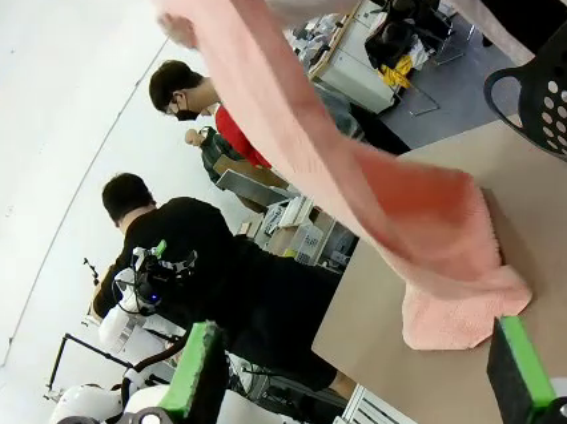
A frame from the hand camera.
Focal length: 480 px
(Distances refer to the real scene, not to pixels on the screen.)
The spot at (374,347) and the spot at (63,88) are 4.22m apart.
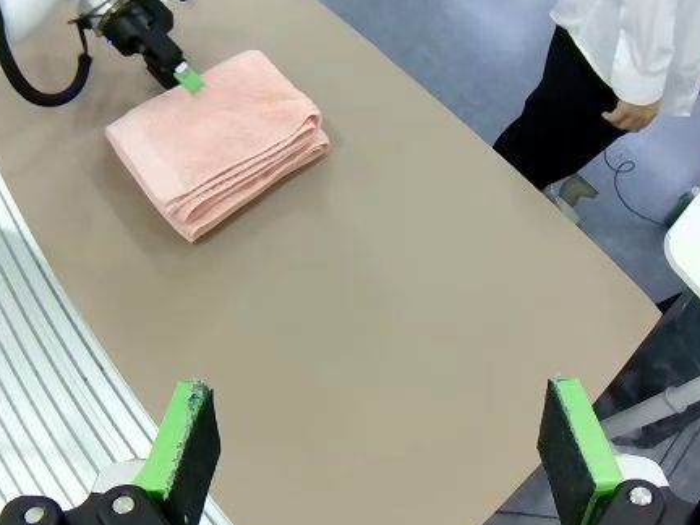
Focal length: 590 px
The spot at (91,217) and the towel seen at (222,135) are 0.21m apart.
